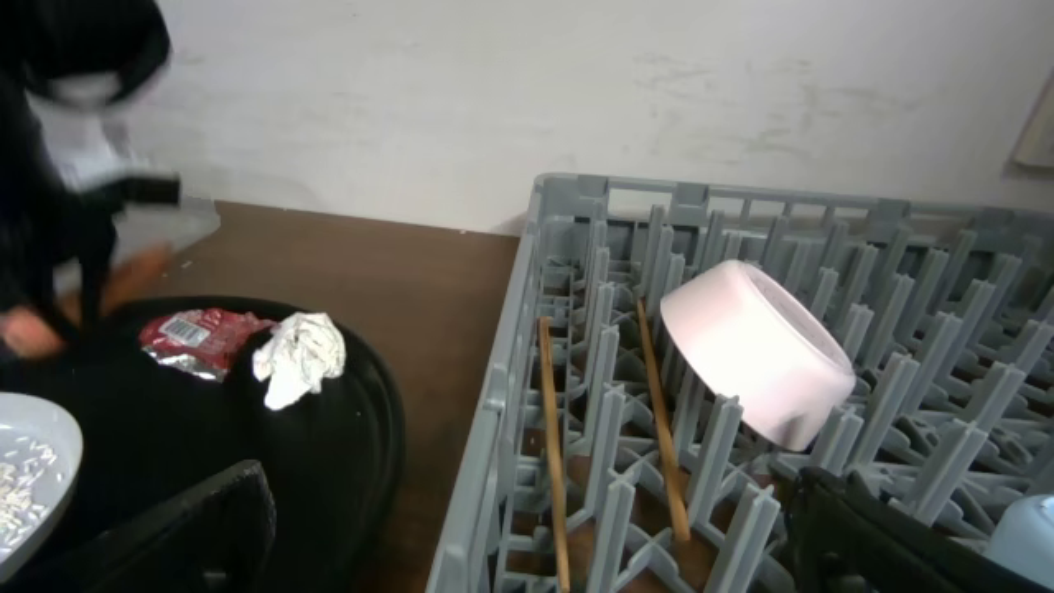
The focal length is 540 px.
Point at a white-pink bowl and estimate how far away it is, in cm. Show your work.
Pixel: (758, 353)
Opposite edges: (690, 280), (826, 417)
Span in pixels = √((826 - 690)² + (417 - 280)²) = 193 px
Physical span ≈ 10.2 cm
Depth = focal length × physical span / span in pixels = 540 × 10.2 / 193 = 28.5 cm
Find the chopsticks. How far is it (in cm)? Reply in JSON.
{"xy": [552, 445], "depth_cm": 31.5}
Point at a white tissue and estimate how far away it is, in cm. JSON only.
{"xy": [300, 358], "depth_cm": 37.5}
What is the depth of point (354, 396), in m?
0.379
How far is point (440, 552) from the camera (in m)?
0.165
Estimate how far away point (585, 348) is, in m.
0.416
